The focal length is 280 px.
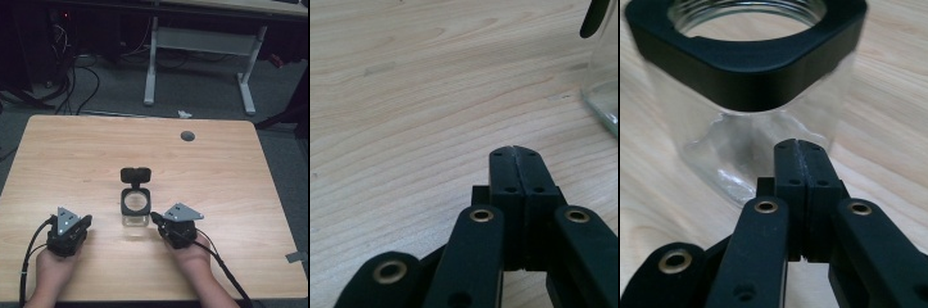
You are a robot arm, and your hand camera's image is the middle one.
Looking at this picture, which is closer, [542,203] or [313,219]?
[542,203]

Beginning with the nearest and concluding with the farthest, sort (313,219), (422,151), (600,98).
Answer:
1. (313,219)
2. (422,151)
3. (600,98)

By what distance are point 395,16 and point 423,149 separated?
0.161 meters

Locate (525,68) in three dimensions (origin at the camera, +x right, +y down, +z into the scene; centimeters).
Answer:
(4.5, -6.2, 20.5)

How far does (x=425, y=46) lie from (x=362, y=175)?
0.125m

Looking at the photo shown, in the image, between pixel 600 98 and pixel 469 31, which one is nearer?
pixel 600 98

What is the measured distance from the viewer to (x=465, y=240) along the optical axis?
0.063m

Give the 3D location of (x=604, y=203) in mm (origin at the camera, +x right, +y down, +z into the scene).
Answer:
(69, 24, 133)

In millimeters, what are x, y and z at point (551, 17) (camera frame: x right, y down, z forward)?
(81, -126, 255)

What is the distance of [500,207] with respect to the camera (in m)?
0.078

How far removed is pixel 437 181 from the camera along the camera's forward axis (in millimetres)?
144

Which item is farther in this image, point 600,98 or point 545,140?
point 600,98

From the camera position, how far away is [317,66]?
21.0 centimetres

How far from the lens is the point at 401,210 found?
0.135 m

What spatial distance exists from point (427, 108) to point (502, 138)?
5.2 centimetres

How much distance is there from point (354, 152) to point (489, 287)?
12.8 cm

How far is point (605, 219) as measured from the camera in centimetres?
12.8

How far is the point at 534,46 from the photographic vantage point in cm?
22.4

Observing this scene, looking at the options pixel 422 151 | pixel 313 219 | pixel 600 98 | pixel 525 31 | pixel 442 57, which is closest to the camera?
pixel 313 219

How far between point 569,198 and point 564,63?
0.119m

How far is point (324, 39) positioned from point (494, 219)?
0.228 m

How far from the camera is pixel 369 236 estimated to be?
0.127m

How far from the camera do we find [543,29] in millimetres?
241
